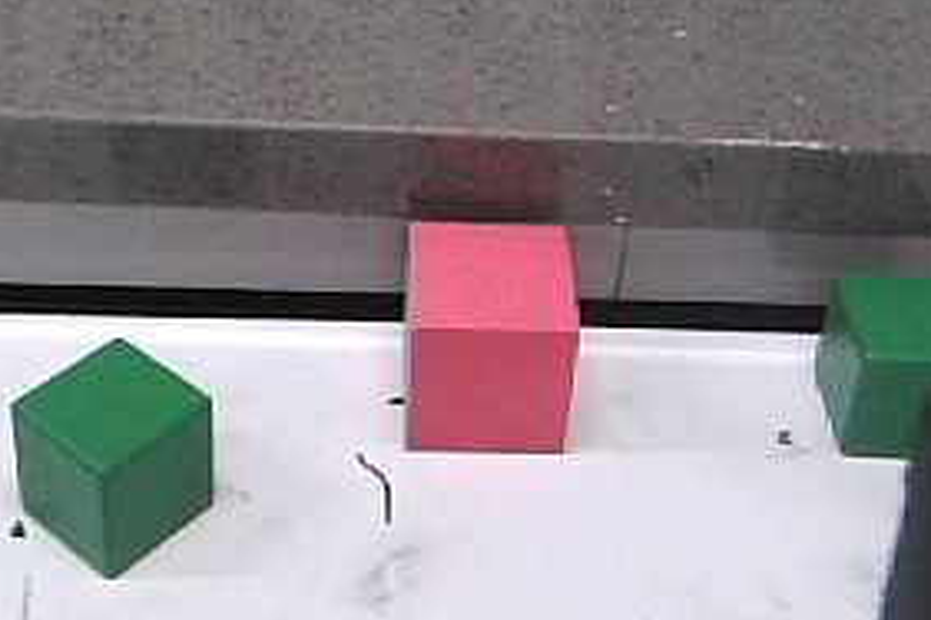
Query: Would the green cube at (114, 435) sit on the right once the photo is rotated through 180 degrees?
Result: Yes
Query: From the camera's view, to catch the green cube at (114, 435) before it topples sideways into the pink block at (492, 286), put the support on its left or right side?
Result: Right
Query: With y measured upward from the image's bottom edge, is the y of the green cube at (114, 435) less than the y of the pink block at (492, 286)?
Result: Yes
